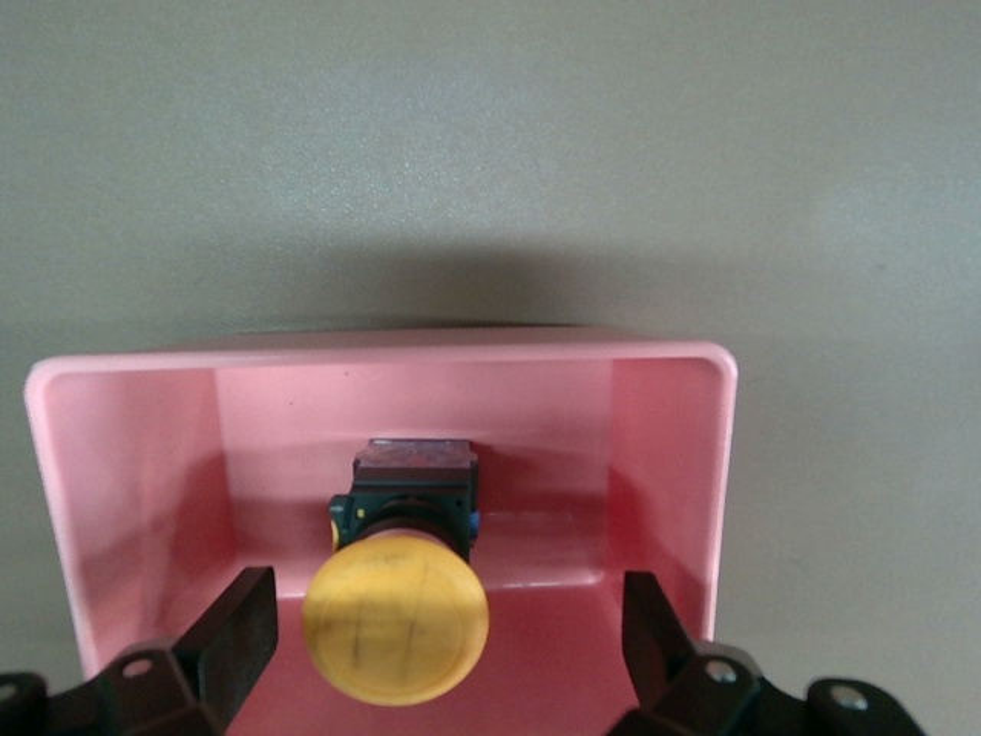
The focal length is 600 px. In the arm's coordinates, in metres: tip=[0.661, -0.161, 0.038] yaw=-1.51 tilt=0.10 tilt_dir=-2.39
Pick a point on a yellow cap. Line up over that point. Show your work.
Yellow cap: pixel (396, 621)
Spot straight below the gripper: (455, 586)
Gap right in the image ≈ -0.012 m
Gap up in the image ≈ 0.019 m (as if seen from straight overhead; perspective puts the point's pixel below the landing spot)
Image right, in the arm's axes = (cos(yaw), sin(yaw)) = (cos(-1.51), sin(-1.51)) = (0.061, -0.998)
Image up, in the arm's axes = (-sin(yaw), cos(yaw)) = (0.998, 0.061)
Move = gap right × image right + gap up × image up = -0.012 × (0.061, -0.998) + 0.019 × (0.998, 0.061) = (0.018, 0.013) m
New position = tip + move = (0.661, -0.161) + (0.018, 0.013) = (0.679, -0.148) m
Distance to move = √(0.018² + 0.013²) = 0.022 m
Already lined up (within 0.02 m)? 0.022 ≥ 0.02, so no
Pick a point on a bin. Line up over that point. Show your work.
Bin: pixel (385, 350)
Spot straight below the gripper: (455, 586)
Gap right in the image ≈ -0.014 m
Gap up in the image ≈ 0.071 m
Image right, in the arm's axes = (cos(yaw), sin(yaw)) = (cos(-1.51), sin(-1.51)) = (0.061, -0.998)
Image up, in the arm's axes = (-sin(yaw), cos(yaw)) = (0.998, 0.061)
Move = gap right × image right + gap up × image up = -0.014 × (0.061, -0.998) + 0.071 × (0.998, 0.061) = (0.070, 0.018) m
New position = tip + move = (0.661, -0.161) + (0.070, 0.018) = (0.731, -0.143) m
Distance to move = √(0.070² + 0.018²) = 0.072 m
Already lined up (within 0.02 m)? 0.072 ≥ 0.02, so no
